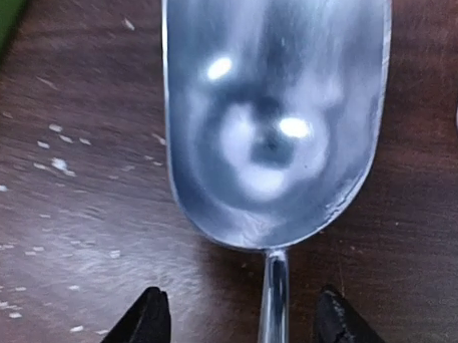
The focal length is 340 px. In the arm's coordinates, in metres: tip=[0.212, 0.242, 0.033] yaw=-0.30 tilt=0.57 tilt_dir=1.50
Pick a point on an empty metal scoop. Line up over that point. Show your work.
Empty metal scoop: at (275, 52)
Going straight down, the gripper lands at: (249, 278)
Gap right in the image ≈ 0.011 m
Gap up in the image ≈ 0.080 m
Image right, in the arm's axes = (cos(yaw), sin(yaw)) = (cos(-0.30), sin(-0.30)) = (0.955, -0.296)
Image up, in the arm's axes = (-sin(yaw), cos(yaw)) = (0.296, 0.955)
Move = gap right · image right + gap up · image up = 0.011 · (0.955, -0.296) + 0.080 · (0.296, 0.955) = (0.034, 0.073) m
Target = tip + move = (0.212, 0.242) + (0.034, 0.073) = (0.246, 0.315) m
Length of the move = √(0.034² + 0.073²) = 0.081 m
Lined up already (within 0.02 m)? 0.081 ≥ 0.02, so no
